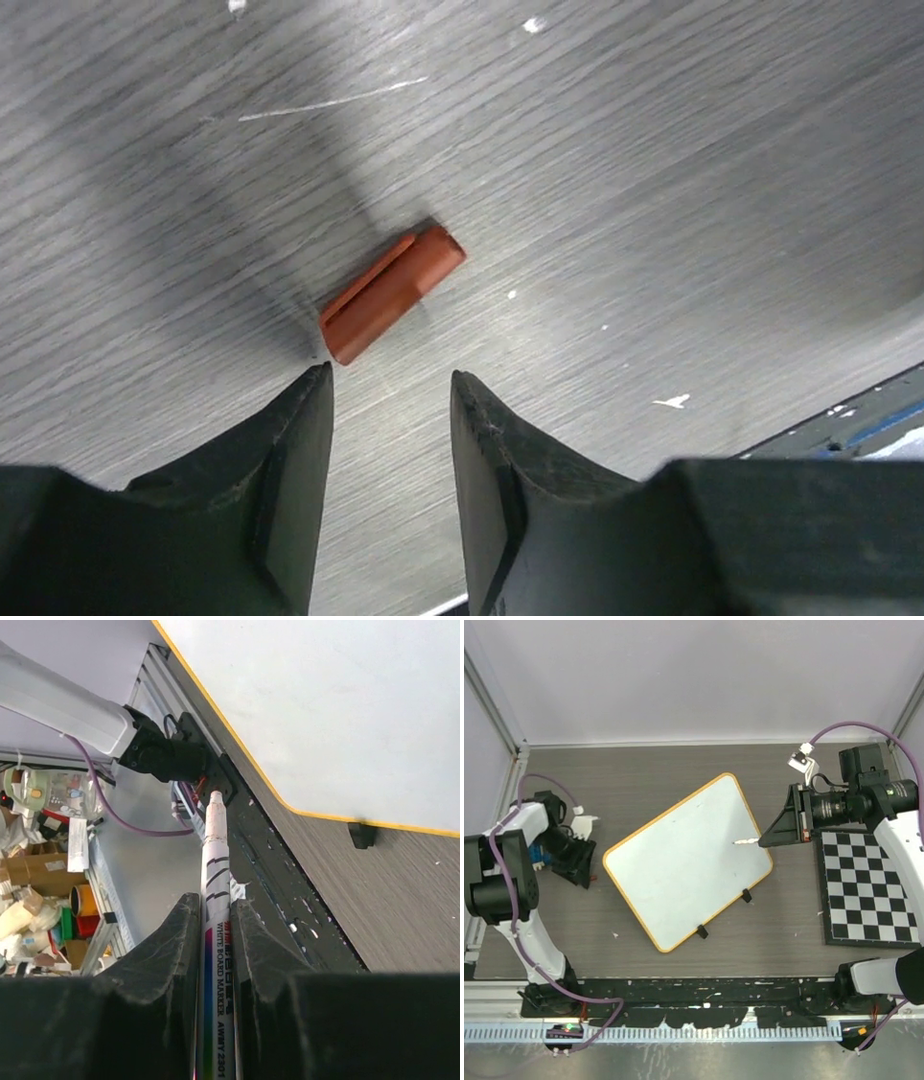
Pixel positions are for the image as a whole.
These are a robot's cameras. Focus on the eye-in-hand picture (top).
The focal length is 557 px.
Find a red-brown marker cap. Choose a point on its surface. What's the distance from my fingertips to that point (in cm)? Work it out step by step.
Where the fingertips would meet: at (389, 378), depth ≈ 14.9 cm
Red-brown marker cap: at (392, 295), depth ≈ 13.6 cm
Ahead = object depth - fingertip depth = 13.6 - 14.9 = -1.3 cm
Right of the fingertips ≈ 0.1 cm
Down from the fingertips ≈ -2.2 cm
Total distance = sqrt(ahead^2 + right^2 + down^2) = sqrt((-1.3)^2 + 0.1^2 + (-2.2)^2) = 2.6 cm
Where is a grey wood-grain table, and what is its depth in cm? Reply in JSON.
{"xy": [625, 154], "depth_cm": 13.7}
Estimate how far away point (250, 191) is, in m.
0.113
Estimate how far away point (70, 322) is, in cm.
12.1
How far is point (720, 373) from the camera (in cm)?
23.5
